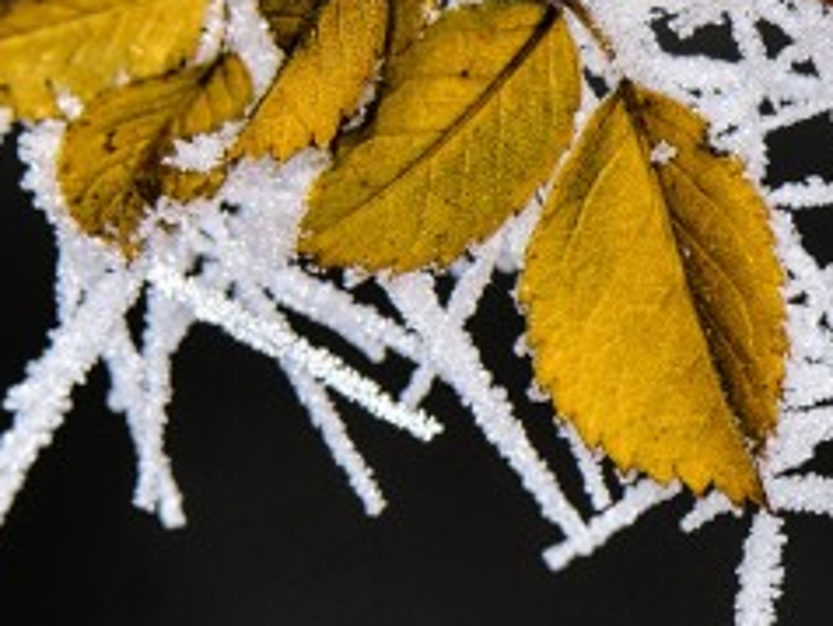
Estimate the yellow leaf at column 659, row 299's real width, not how big it looks in the image. Report lengths in centimeters. Digits only.

0.9

Give an estimate of the overall length of the yellow leaf at column 659, row 299. Report lengths in centimeters. Digits only.

1.5

